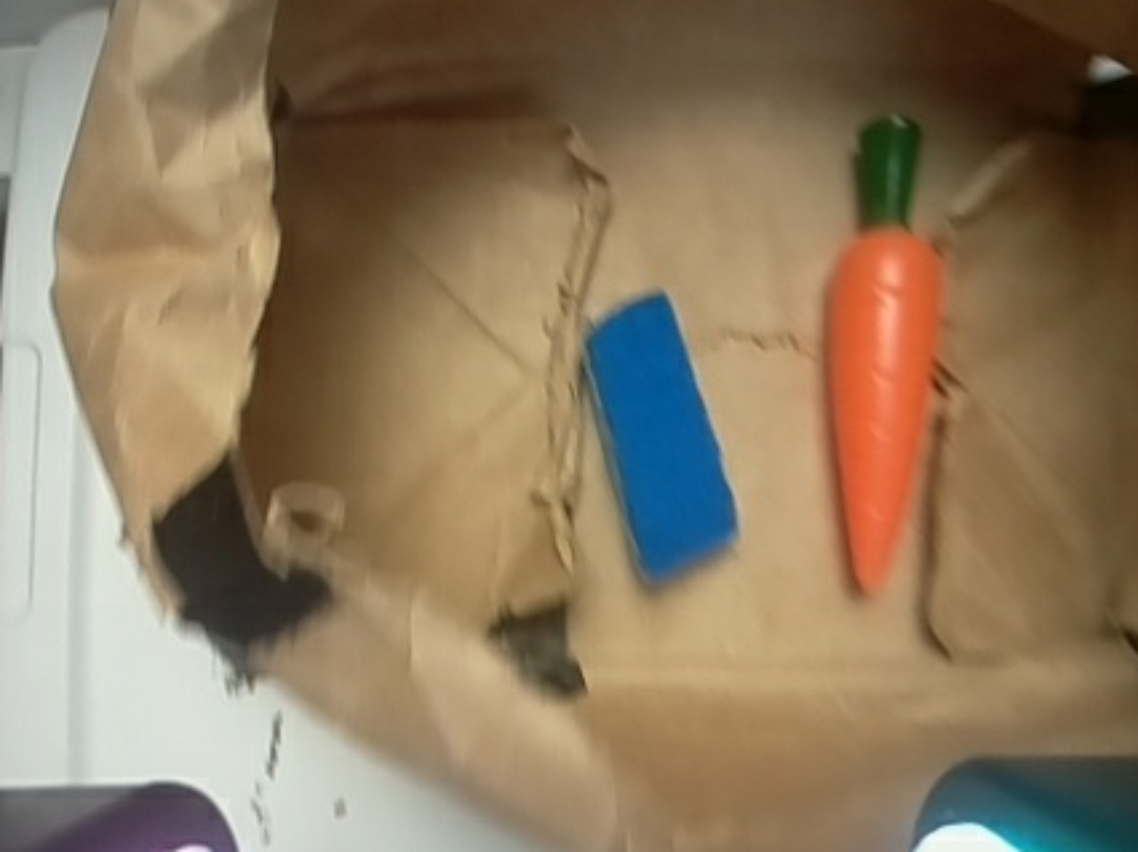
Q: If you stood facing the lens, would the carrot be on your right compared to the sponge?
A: no
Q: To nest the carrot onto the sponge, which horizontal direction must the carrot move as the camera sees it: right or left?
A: left
